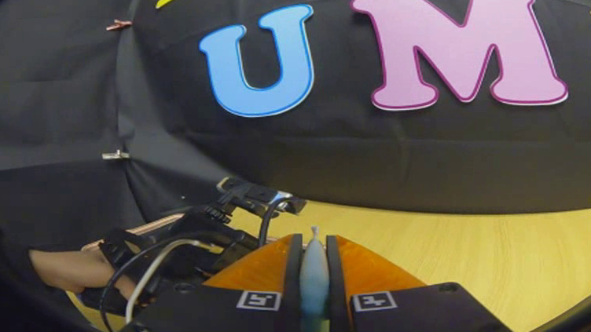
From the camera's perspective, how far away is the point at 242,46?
0.501m

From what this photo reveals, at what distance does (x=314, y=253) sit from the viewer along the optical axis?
112mm

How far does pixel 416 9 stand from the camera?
27.1cm

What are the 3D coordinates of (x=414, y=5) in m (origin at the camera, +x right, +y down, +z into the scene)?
(0.199, -0.311, 0.270)

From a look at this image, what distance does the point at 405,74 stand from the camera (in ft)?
1.158

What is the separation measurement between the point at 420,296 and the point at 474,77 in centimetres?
40.6

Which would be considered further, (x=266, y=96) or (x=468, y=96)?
(x=266, y=96)

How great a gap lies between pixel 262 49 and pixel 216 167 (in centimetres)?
44.7

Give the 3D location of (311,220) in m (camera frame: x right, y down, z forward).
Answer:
(0.040, 0.160, 0.598)

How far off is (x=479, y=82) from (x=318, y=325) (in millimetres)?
435

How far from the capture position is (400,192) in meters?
0.502

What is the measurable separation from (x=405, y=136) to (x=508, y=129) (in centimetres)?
22.4

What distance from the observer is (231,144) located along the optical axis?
669mm

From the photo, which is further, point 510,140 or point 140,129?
point 140,129

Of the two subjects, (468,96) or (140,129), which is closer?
(468,96)

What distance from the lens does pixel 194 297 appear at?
0.065 metres

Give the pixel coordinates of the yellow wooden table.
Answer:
(515, 263)

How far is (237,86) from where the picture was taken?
0.559 m
